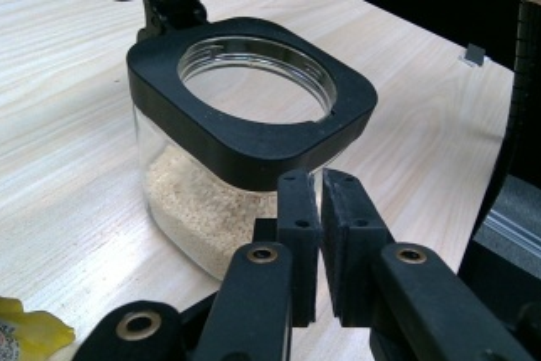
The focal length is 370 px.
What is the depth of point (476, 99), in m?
0.338
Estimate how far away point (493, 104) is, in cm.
33.9
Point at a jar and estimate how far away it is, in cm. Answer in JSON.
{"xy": [217, 155], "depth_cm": 10.6}
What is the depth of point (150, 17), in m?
0.150
